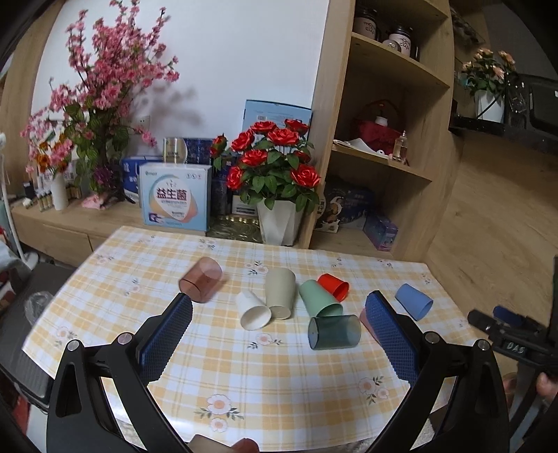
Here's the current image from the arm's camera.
[request] If a spotlight crossed the photo starting at the right edge, would it light the light-blue box located at (x=175, y=191) after or before lighting the centre?
(A) before (B) after
[reply] (B)
[request] If the camera can't move and both are equally far away, which of the beige cup located at (x=279, y=280) or the light-blue box located at (x=175, y=191) would need a more wide-angle setting to fill the picture?
(A) the light-blue box (B) the beige cup
[reply] (A)
[request] Would rotating the camera to the right push the light-blue box located at (x=175, y=191) further from the centre of view?
(A) no (B) yes
[reply] (B)
